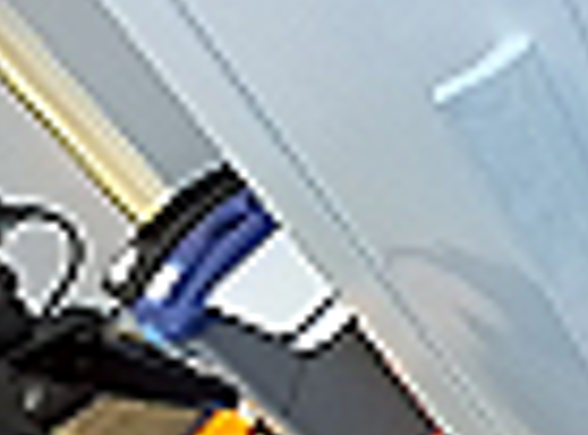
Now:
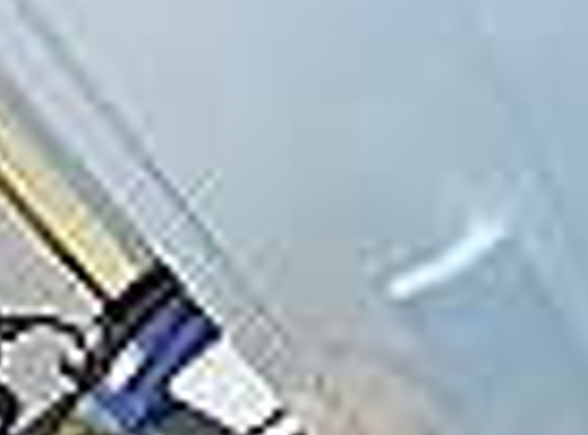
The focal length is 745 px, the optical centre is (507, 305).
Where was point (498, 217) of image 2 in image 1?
[523, 29]
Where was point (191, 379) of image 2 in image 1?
[233, 285]
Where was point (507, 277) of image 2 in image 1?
[530, 81]
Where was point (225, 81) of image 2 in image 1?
out of view
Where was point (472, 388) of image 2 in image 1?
[503, 181]
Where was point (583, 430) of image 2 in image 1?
out of view
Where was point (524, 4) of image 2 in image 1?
out of view
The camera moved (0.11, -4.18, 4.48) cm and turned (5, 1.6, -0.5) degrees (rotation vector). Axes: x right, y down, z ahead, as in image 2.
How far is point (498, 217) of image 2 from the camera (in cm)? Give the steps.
Same point in image 1: (523, 29)
Lens distortion: small
Without the rotation = (523, 29) rotated by (-5, -1.6, 0.5) degrees = (504, 101)
Parallax in y = 101 − 217 = -116 px
Pixels from centre = 101 − 305 = -204 px
Depth = (focal length × move down − pixels from centre × move ahead) ÷ parallax = (745 × (-4.18) − (-204) × 4.48) ÷ (-116) = (-3114.1 − (-913.92)) ÷ (-116) = -2200.18 ÷ (-116) = 19.0 cm
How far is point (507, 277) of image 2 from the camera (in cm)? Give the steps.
Same point in image 1: (530, 81)
Lens distortion: small
Without the rotation = (530, 81) rotated by (-5, -1.6, 0.5) degrees = (511, 150)
Parallax in y = 150 − 277 = -127 px
Pixels from centre = 150 − 305 = -155 px
Depth = (focal length × move down − pixels from centre × move ahead) ÷ parallax = (745 × (-4.18) − (-155) × 4.48) ÷ (-127) = (-3114.1 − (-694.4)) ÷ (-127) = -2419.7 ÷ (-127) = 19.1 cm
